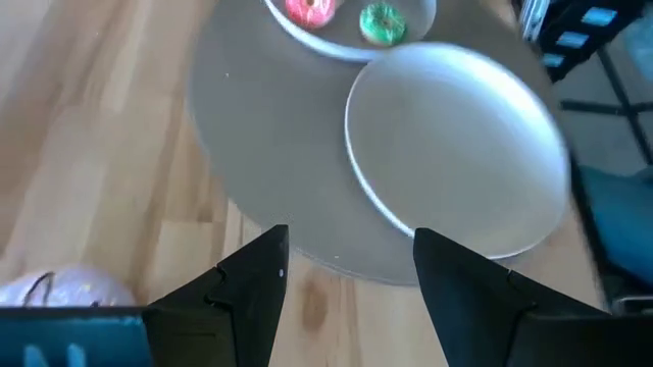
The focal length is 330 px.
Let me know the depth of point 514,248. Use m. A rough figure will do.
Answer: About 0.26 m.
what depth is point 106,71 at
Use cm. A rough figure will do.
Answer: About 28 cm.
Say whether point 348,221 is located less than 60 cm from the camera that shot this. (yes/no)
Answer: Yes.
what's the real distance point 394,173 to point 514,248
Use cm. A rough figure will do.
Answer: About 11 cm.
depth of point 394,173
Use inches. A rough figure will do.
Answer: About 11 in.
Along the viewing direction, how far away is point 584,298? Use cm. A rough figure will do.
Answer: About 29 cm.
